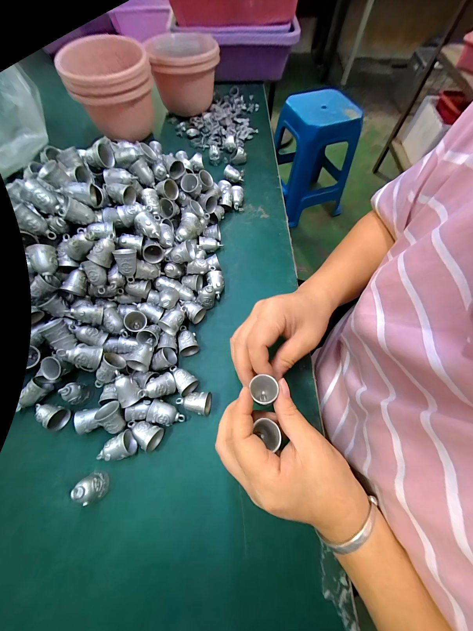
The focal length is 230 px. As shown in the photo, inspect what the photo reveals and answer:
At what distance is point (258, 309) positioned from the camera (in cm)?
22.3

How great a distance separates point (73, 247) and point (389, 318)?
32.6 cm

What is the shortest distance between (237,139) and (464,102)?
130.7cm

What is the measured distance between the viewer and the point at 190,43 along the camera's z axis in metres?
0.405

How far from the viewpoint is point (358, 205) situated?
1.352m

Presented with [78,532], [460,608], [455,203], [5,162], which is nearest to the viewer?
[460,608]

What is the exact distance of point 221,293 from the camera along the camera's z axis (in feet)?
1.055

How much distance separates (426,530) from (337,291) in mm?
191

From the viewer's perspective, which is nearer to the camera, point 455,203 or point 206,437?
point 455,203

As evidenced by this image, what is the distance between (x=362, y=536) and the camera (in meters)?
0.157

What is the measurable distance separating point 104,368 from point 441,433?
0.927ft

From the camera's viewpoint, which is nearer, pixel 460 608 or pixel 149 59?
pixel 460 608

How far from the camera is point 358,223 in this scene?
1.008 ft

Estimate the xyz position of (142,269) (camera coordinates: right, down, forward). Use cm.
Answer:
(-11.4, -5.6, 27.7)

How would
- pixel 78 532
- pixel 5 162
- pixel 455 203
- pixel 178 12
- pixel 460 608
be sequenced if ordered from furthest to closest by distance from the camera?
pixel 178 12 > pixel 5 162 > pixel 78 532 > pixel 455 203 > pixel 460 608

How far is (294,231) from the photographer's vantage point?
1.296 meters

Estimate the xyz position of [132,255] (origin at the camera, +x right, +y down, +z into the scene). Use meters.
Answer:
(-0.117, -0.068, 0.259)

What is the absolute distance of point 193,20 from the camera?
1.542ft

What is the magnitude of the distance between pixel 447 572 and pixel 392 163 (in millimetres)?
1850

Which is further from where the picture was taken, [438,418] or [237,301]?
[237,301]

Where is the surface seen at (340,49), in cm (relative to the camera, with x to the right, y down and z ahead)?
(61.1, -156.5, 134.4)

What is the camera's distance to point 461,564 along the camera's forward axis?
0.396ft

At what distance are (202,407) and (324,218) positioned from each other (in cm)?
139.3
